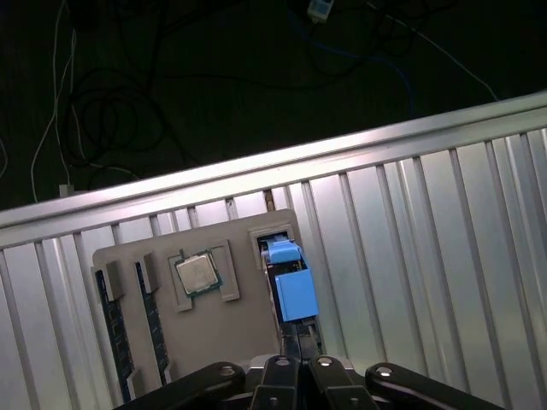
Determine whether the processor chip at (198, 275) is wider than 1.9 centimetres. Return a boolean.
True
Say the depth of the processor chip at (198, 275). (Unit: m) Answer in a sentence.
The estimated depth of the processor chip at (198, 275) from the camera is 0.325 metres.
